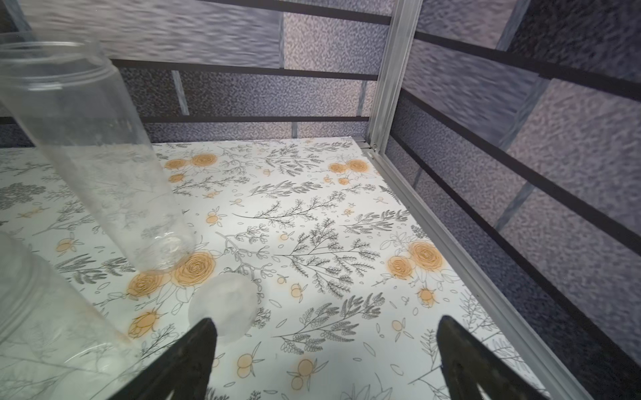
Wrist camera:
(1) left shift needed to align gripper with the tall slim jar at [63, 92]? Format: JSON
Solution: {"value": true}
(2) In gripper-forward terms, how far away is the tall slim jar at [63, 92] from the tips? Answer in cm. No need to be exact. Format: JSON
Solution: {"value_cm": 7}
